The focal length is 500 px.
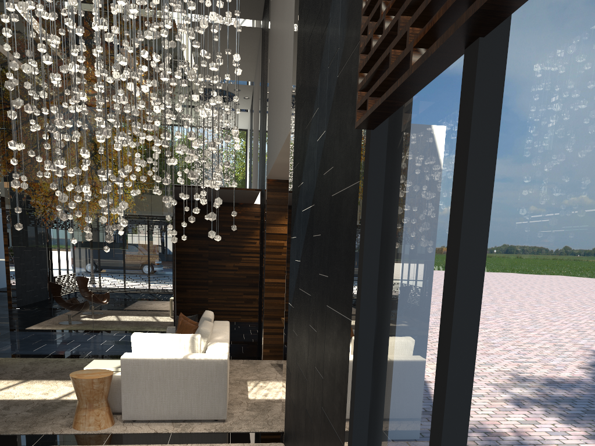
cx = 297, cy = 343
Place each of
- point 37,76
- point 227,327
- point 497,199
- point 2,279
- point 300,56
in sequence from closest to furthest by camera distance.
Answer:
1. point 497,199
2. point 300,56
3. point 227,327
4. point 37,76
5. point 2,279

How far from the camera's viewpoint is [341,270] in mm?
2290

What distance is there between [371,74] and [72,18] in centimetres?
175

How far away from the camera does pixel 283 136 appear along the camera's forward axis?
199 inches

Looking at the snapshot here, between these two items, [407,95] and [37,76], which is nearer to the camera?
[407,95]

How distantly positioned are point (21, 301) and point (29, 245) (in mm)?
1429

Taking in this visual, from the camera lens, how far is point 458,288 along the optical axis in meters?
0.98

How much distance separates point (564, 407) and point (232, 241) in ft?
37.8

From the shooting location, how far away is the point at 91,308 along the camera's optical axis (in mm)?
8869

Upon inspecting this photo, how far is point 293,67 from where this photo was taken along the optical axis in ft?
14.1

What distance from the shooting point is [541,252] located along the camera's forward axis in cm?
80

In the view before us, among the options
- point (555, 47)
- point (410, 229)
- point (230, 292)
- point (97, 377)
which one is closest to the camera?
point (555, 47)

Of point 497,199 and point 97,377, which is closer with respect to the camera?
point 497,199

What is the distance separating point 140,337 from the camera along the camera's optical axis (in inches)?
199

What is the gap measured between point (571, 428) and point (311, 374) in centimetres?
241

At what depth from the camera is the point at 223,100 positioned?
8.52 meters

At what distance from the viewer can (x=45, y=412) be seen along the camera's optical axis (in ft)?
17.1

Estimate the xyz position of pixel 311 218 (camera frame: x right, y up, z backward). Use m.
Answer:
(0.09, 0.80, -3.19)

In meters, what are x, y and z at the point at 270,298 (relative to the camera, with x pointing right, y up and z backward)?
(-0.42, 0.70, -7.87)

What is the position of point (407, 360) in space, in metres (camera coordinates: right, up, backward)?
(0.31, -0.05, -1.40)

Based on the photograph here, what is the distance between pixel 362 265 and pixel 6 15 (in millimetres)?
2292

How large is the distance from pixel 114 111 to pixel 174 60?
3.89 feet

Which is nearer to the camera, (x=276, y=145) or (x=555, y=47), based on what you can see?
(x=555, y=47)
